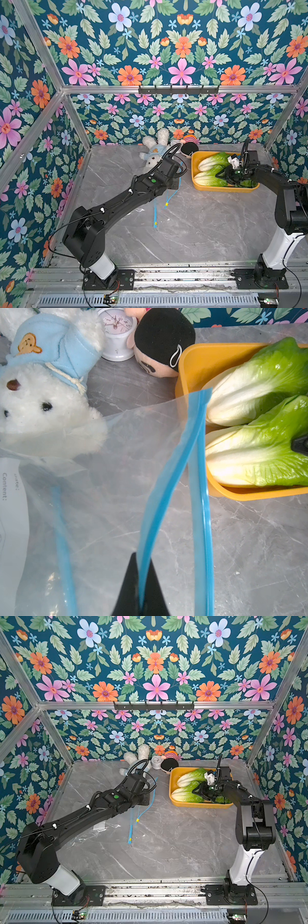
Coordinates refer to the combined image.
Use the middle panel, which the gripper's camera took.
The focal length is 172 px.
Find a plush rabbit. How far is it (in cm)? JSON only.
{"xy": [43, 409], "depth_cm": 20.4}
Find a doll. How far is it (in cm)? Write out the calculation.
Position in the image: (164, 337)
Edge pixels: (127, 342), (194, 342)
Size in the image = 194 - 127 = 67 px
Actual size: about 11.4 cm
Distance from the camera = focal length * actual size / size in the image = 172 * 11.4 / 67 = 29.3 cm
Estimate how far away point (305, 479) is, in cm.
23.9
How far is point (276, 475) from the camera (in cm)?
24.2
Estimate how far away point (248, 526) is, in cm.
28.8
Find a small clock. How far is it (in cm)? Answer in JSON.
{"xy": [116, 331], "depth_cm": 30.2}
